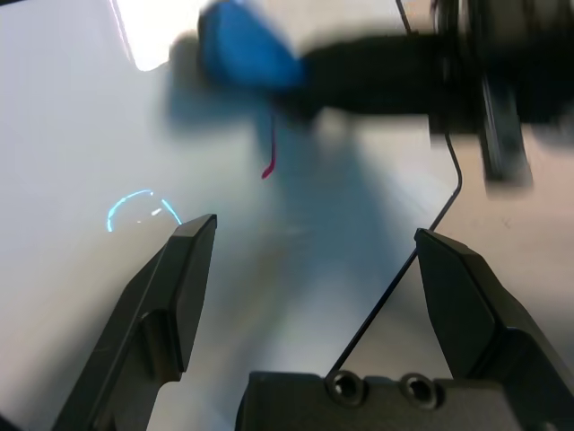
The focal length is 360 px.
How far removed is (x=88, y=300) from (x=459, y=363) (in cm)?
13.2

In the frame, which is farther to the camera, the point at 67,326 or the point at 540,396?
the point at 67,326

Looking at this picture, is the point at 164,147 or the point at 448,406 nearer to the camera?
the point at 448,406

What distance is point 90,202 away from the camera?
0.145 m

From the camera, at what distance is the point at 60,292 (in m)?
0.134

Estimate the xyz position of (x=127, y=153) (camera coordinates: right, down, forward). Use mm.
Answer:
(-71, -29, 156)

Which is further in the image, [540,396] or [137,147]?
[137,147]

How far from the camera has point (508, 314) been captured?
0.078 metres

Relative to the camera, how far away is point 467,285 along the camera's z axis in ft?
0.295

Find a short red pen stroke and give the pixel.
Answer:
[270,168]

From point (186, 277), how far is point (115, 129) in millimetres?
99

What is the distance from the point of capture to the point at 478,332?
8.3 cm

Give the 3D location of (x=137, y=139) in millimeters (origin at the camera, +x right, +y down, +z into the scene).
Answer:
(-67, -35, 159)

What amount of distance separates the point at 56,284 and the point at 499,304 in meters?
0.146

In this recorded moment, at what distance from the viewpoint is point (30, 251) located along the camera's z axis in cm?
13.0

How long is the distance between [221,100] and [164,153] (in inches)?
1.75

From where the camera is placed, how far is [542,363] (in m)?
0.070

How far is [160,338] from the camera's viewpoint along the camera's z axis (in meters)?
0.080
